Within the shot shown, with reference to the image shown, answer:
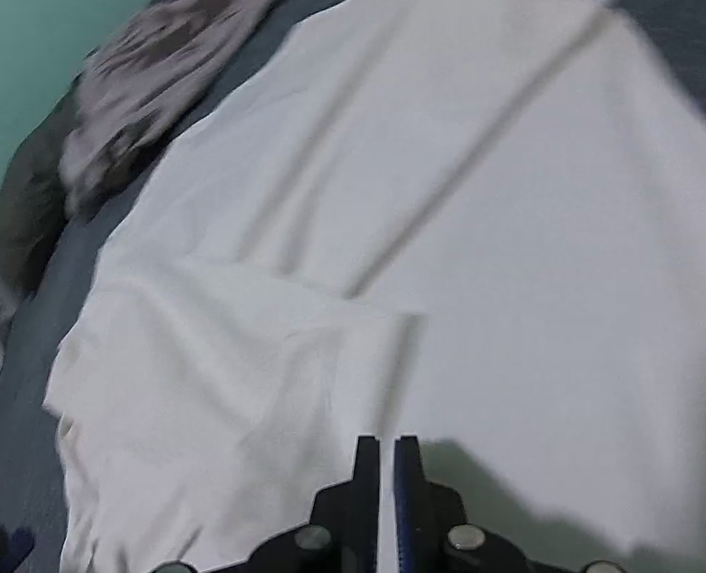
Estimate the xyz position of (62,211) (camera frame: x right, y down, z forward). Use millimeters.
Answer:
(-674, -191, 873)

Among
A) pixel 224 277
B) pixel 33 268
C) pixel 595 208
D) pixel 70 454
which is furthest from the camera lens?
pixel 33 268

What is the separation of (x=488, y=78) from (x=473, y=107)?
0.019 m

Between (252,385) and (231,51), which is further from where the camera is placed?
(231,51)

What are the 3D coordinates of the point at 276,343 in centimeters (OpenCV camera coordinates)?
(-3.2, 2.4, 18.6)

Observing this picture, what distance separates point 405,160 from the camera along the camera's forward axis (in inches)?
7.40

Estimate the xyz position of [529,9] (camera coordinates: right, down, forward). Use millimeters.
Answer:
(83, -140, 178)

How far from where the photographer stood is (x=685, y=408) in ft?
0.258

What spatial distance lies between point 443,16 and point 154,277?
0.851ft

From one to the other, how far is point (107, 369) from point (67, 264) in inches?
20.75

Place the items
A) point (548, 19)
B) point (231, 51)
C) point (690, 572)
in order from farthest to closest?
point (231, 51) > point (548, 19) > point (690, 572)

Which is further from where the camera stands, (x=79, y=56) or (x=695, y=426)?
(x=79, y=56)

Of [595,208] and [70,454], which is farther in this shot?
[70,454]

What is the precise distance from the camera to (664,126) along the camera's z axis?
11.1cm

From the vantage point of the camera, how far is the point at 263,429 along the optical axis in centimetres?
16.9

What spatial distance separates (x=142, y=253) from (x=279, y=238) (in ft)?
0.628

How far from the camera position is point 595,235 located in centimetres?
11.5

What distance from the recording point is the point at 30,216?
2.723 ft

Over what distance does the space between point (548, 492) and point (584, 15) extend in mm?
194

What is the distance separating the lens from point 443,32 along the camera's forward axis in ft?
0.712

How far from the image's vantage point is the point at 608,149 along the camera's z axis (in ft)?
0.408

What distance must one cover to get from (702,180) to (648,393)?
6.4 centimetres

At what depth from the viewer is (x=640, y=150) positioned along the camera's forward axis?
0.377 ft
